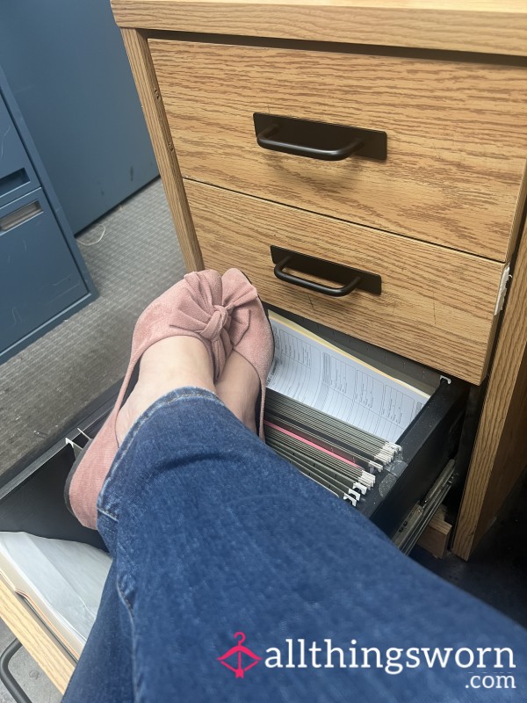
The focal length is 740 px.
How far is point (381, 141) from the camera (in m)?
0.63
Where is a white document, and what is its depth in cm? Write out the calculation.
Pixel: (339, 383)
Edges: (276, 348), (411, 420)
Size in the image = √((411 − 276)² + (420 − 348)²) = 153 px
Real size ≈ 18.4 cm
Depth = focal length × real size / size in the image = 740 × 18.4 / 153 = 89.0 cm
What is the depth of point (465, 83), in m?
0.57
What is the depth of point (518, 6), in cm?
52.9
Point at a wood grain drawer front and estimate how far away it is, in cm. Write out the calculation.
Pixel: (409, 271)
Edges: (191, 210), (491, 331)
Size in the image = √((491 − 191)² + (331 − 210)²) = 323 px
Real size ≈ 32.3 cm
Depth = focal length × real size / size in the image = 740 × 32.3 / 323 = 74.0 cm
